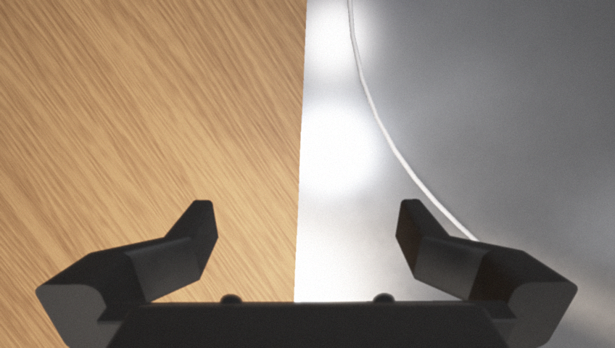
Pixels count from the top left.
### How far would I have to move to get from pixel (186, 70) to pixel (563, 251) in a straight line? Measure in mm. No need to be exact.
268 mm

### If I'm looking through this camera, how far away is pixel (465, 48)? Measure in mm. No need to be exact.
178 mm

### What's the depth to pixel (186, 70)? Measure in mm. No need to be exact.
179 mm

### Estimate the true distance between pixel (6, 159) and pixel (482, 21). Measure in mm. No need to be exact.
312 mm

### Find the distance between pixel (6, 159) and the camera. Measure in mm. No need to be exact.
181 mm

